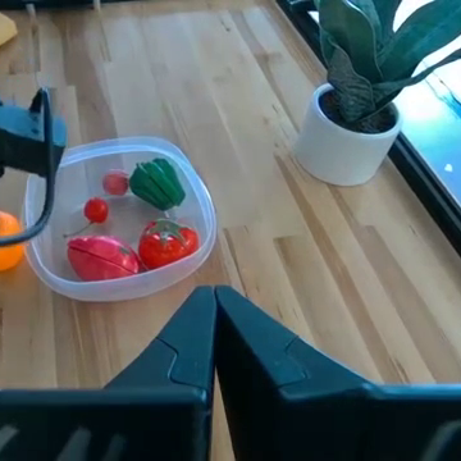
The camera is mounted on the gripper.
Need the left-right offset of the orange-yellow fruit wrt the fingertips. I need it in inches. A rough figure will do.
=> left 7
Which way to the small red tomato @ 168,241 from the tool tip, left or right?
=> left
